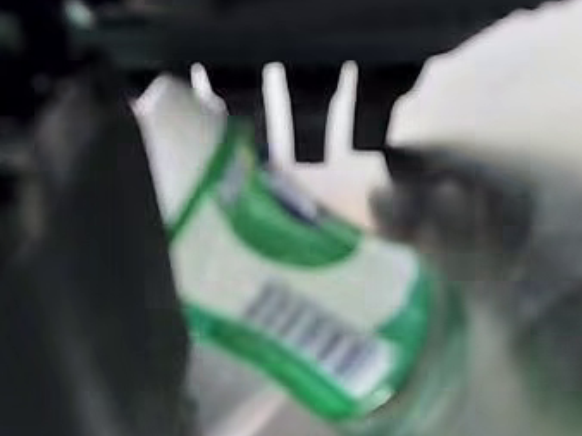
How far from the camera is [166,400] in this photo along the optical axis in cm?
8.0

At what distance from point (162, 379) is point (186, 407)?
1.0 cm

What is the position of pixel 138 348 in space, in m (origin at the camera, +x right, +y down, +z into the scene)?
(-0.020, 0.017, 0.072)

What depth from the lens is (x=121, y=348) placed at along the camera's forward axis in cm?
6.9

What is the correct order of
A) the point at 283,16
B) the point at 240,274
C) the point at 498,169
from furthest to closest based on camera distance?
the point at 498,169
the point at 240,274
the point at 283,16

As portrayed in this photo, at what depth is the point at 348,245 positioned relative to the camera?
10.2cm

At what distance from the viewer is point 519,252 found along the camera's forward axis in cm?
13.0

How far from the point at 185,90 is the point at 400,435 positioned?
9.4cm

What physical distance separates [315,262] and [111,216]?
46 millimetres

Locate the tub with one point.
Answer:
(305, 285)

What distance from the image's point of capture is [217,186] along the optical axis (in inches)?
3.84

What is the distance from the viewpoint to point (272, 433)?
6.38 inches

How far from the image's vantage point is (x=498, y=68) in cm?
13.6

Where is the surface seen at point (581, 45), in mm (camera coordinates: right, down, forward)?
(74, -44, 125)

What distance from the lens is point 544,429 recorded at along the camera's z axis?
123 mm

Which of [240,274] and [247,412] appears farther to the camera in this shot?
[247,412]

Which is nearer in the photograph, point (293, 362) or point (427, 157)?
point (293, 362)

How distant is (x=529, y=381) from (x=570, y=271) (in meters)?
0.028
